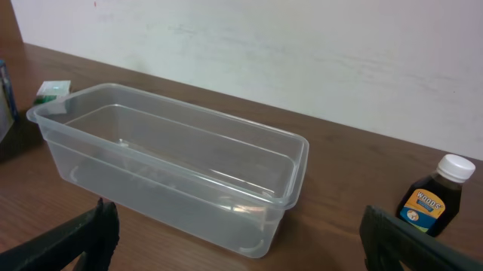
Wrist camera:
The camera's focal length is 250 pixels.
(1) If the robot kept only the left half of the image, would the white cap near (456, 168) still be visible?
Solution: no
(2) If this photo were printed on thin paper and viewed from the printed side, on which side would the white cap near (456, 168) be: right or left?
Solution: right
